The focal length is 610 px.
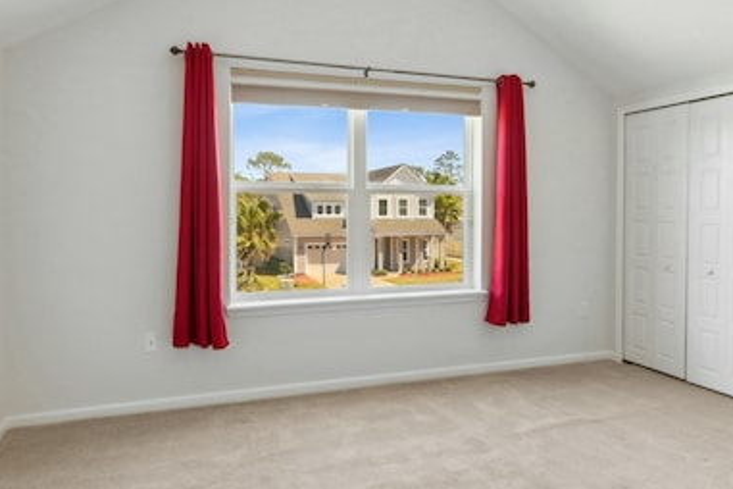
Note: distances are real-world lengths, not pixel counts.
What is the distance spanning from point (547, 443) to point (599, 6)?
8.88ft

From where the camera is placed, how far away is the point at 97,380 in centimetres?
360

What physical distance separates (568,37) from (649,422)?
2664mm

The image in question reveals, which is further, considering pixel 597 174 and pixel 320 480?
pixel 597 174

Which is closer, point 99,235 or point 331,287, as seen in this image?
point 99,235

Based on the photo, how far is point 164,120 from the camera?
3.64 m

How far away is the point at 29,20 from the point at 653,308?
4.36 meters

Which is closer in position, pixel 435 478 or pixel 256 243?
pixel 435 478

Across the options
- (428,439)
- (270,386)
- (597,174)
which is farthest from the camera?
(597,174)

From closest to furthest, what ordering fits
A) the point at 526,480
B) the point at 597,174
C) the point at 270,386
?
the point at 526,480 < the point at 270,386 < the point at 597,174

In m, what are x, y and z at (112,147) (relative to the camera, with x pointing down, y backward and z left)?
(-0.57, -3.56, 1.46)

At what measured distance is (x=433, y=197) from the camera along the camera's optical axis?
14.5 feet

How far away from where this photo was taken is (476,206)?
4.46 m

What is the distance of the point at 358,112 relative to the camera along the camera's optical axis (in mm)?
4133

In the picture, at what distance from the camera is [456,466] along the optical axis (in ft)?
9.30

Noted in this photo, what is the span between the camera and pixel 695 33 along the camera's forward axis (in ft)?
11.7

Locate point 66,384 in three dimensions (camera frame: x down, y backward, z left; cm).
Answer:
(78, -355, 169)

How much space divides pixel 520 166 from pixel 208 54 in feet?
7.21

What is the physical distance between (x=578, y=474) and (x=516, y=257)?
1.80 m

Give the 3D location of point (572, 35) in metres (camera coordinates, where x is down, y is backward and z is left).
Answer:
(-1.50, -4.23, -1.48)

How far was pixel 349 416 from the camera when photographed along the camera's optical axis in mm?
3535

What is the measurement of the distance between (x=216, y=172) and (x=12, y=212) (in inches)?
43.3

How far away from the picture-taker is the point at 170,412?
144 inches
